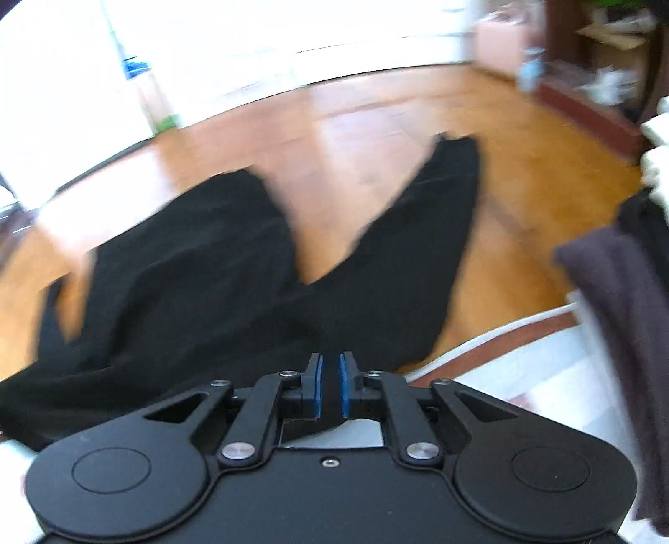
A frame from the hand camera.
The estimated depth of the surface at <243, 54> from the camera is 836 mm.
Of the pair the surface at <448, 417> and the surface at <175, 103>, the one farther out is the surface at <175, 103>.
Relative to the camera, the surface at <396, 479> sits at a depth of 49 mm.
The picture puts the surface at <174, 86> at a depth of 861 mm.
